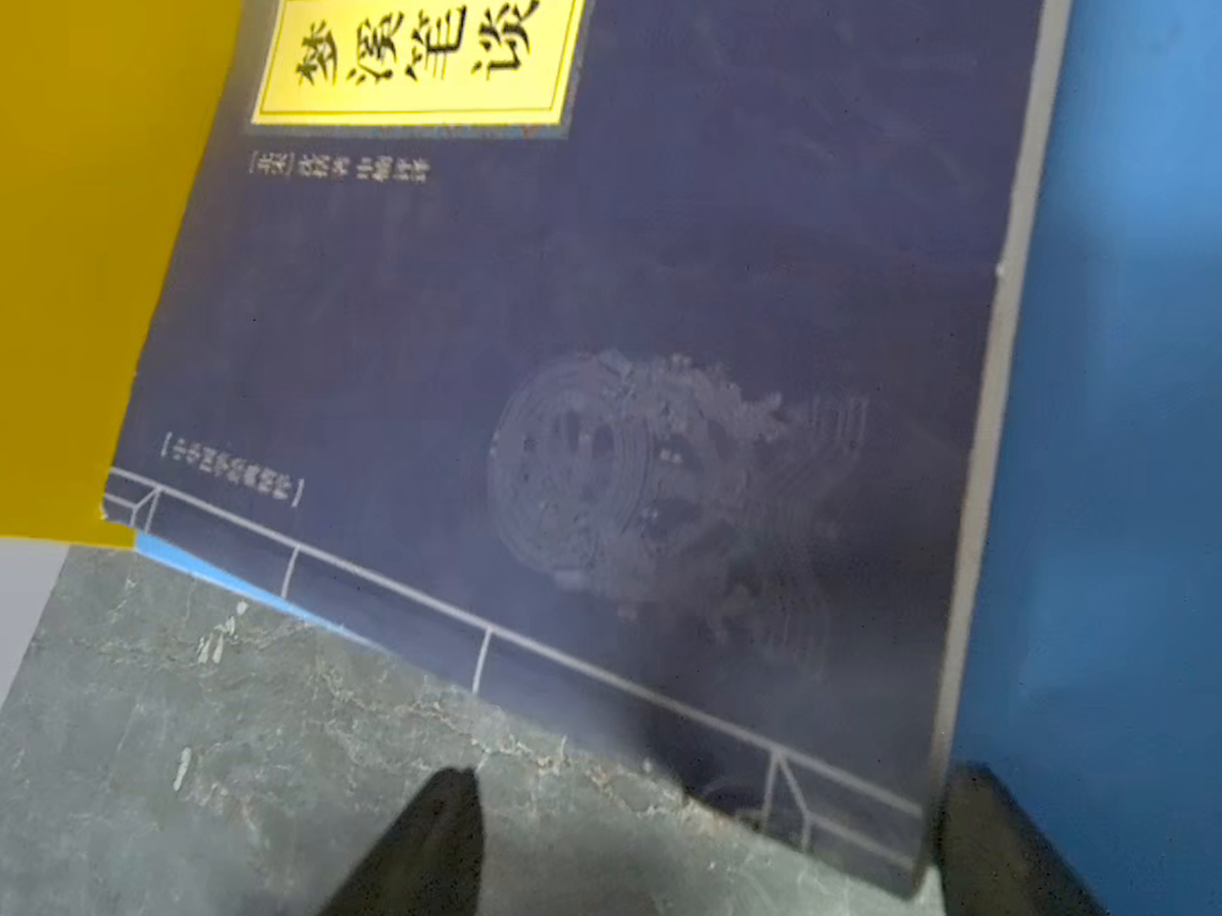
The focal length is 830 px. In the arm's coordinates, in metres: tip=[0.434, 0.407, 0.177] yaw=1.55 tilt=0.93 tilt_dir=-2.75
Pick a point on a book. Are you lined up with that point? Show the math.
Book: pixel (568, 383)
Going straight down, the gripper lands at: (717, 809)
Error right in the picture ≈ -0.023 m
Error up in the picture ≈ 0.053 m
Picture right, in the arm's axes = (cos(yaw), sin(yaw)) = (cos(1.55), sin(1.55)) = (0.021, 1.000)
Picture up, in the arm's axes = (-sin(yaw), cos(yaw)) = (-1.000, 0.021)
Move = error right × picture right + error up × picture up = -0.023 × (0.021, 1.000) + 0.053 × (-1.000, 0.021) = (-0.053, -0.022) m
Goal = tip + move = (0.434, 0.407) + (-0.053, -0.022) = (0.381, 0.385) m
Length of the move = √((-0.053)² + (-0.022)²) = 0.057 m
Lined up (within 0.02 m)? 0.057 ≥ 0.02, so no
